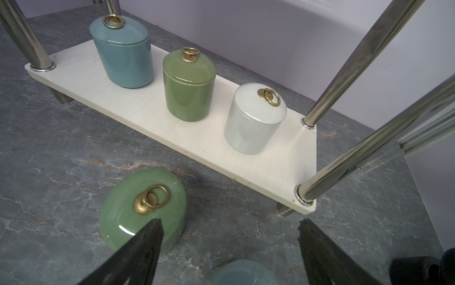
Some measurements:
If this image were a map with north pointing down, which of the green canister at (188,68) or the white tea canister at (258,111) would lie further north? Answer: the white tea canister
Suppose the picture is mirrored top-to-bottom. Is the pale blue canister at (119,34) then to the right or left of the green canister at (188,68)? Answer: left
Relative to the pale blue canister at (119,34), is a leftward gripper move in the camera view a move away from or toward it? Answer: toward
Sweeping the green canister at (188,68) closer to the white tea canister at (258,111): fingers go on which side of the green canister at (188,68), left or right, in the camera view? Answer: left
